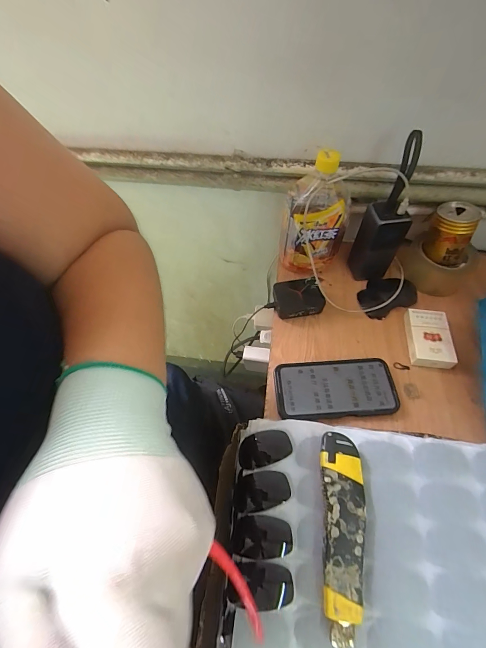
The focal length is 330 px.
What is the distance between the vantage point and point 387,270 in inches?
22.21

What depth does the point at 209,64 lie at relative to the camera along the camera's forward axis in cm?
43.6

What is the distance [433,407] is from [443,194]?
335 millimetres

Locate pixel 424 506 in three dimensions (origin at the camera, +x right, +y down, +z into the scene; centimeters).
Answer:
(17.3, 17.4, 31.1)

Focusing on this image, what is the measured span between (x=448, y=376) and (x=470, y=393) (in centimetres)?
3.5

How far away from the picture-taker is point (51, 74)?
0.458 m

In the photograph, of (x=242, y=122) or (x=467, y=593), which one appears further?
(x=242, y=122)

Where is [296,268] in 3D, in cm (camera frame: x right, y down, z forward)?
(9.4, -9.7, 57.2)

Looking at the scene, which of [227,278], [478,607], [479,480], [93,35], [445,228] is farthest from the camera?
[227,278]

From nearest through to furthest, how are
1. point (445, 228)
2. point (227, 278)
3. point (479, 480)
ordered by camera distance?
point (479, 480), point (445, 228), point (227, 278)

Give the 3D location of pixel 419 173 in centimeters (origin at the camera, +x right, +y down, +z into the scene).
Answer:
(27.0, -23.1, 49.9)

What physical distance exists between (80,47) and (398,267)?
1.873 ft

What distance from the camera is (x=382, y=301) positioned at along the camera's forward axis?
538 millimetres

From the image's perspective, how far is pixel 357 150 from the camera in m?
0.558

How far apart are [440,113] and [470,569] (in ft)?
1.789

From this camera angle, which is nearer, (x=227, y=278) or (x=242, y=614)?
(x=242, y=614)

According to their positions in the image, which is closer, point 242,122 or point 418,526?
point 418,526

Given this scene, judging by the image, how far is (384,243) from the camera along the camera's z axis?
500mm

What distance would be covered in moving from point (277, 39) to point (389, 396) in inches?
17.64

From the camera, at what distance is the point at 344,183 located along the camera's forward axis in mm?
521

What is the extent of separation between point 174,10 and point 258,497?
0.528 metres

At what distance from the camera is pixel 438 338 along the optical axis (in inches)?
19.08

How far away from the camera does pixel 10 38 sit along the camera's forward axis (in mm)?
428
